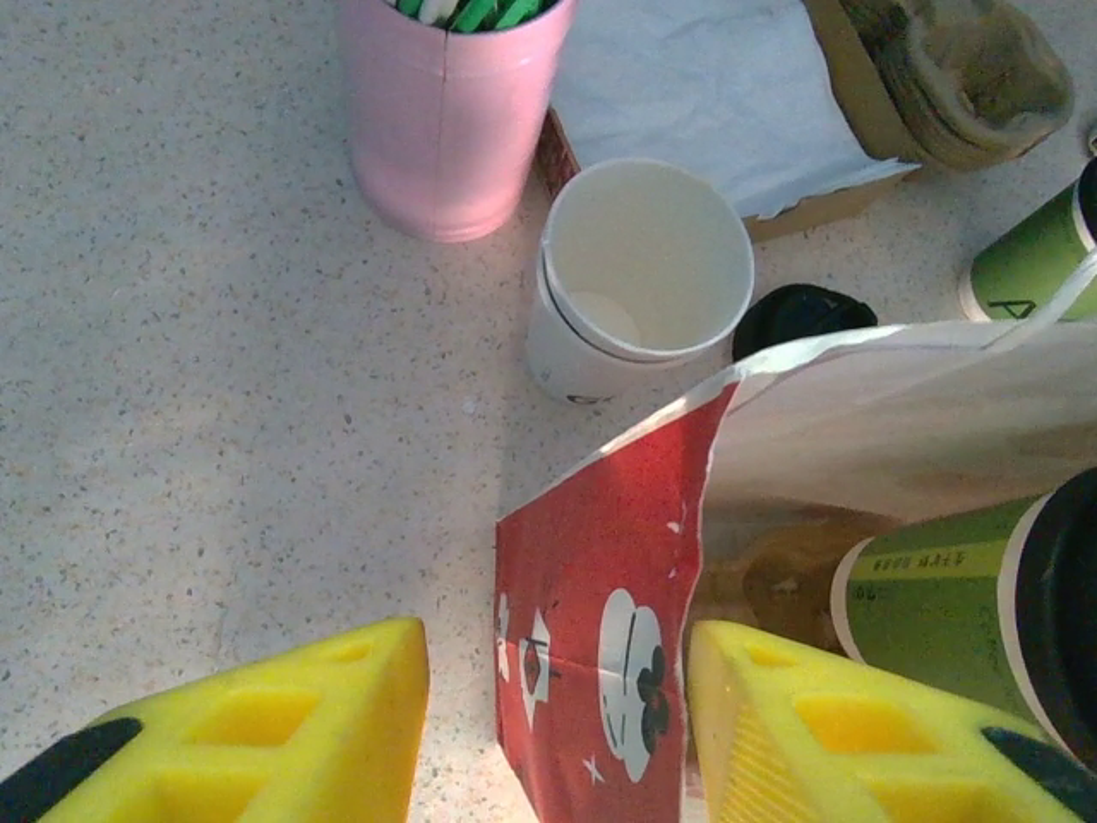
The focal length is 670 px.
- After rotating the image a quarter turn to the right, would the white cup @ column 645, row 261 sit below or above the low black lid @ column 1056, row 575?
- above
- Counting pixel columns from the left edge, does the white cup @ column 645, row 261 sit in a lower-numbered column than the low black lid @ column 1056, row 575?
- yes
